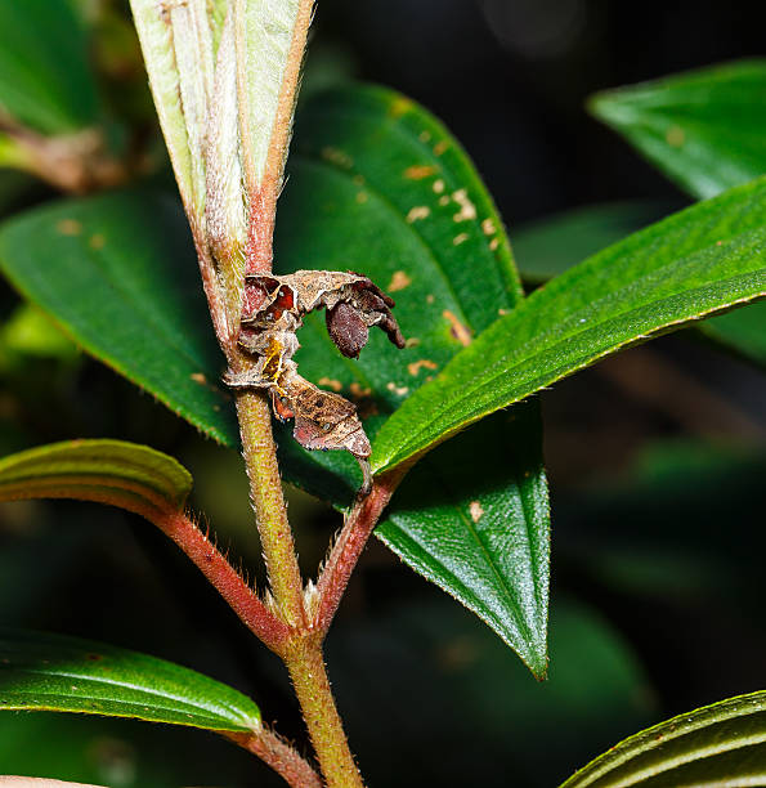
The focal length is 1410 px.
How wide is the green stem segment seen at x=270, y=506, for grasping purposes? -> The green stem segment seen at x=270, y=506: about 3 millimeters.
Next: overall length of the green stem segment seen at x=270, y=506. -> It's about 22 millimeters long.
In the real world, how long is the reddish stem seen at x=352, y=545? -> close to 17 millimeters
Distance from the green leaf seen at x=442, y=299 to the green stem segment seen at x=270, y=506? -> Roughly 43 millimeters in a straight line.
What's the biggest dimension of the green leaf seen at x=442, y=299? -> 70 millimeters.
The green leaf seen at x=442, y=299 and the reddish stem seen at x=352, y=545: which is further from the camera? -> I'd go with the green leaf.
Along the viewing direction, how far away is the green stem segment seen at x=270, y=506? -> Estimated at 129 millimeters.
